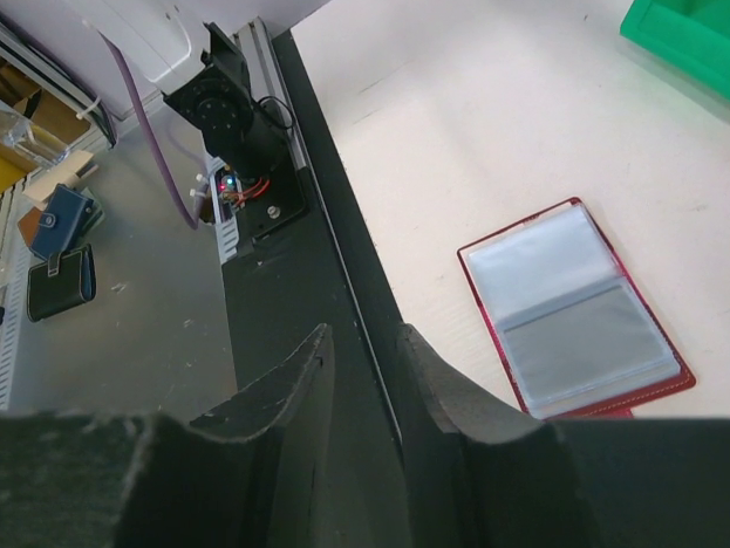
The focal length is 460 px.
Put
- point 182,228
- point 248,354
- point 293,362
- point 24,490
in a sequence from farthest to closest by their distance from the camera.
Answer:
point 182,228, point 248,354, point 293,362, point 24,490

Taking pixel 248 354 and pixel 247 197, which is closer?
pixel 248 354

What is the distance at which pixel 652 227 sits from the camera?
1.063ft

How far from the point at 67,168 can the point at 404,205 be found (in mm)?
571

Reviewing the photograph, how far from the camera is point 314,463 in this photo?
0.097 m

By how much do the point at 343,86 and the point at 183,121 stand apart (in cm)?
27.6

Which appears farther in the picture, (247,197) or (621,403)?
(247,197)

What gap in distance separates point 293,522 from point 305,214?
418 millimetres

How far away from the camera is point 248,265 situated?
1.560 ft

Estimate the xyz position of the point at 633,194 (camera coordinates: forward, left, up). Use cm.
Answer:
(34.0, -20.2, 5.9)

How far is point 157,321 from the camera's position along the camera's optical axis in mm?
505

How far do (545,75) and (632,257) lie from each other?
201 mm

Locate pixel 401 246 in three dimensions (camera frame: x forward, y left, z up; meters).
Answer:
(0.413, -0.033, 0.025)

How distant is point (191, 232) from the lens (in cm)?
54.8

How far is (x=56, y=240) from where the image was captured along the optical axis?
0.621 metres

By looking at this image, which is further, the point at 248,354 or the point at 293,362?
the point at 248,354

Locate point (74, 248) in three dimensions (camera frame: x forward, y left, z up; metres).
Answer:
(0.629, 0.401, 0.035)

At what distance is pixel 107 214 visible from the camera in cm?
64.6

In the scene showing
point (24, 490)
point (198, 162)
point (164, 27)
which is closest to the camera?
point (24, 490)

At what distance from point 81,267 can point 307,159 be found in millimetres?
322

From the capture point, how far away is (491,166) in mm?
406

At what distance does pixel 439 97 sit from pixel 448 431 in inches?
17.97

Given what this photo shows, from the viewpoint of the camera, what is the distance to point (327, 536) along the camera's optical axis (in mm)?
326
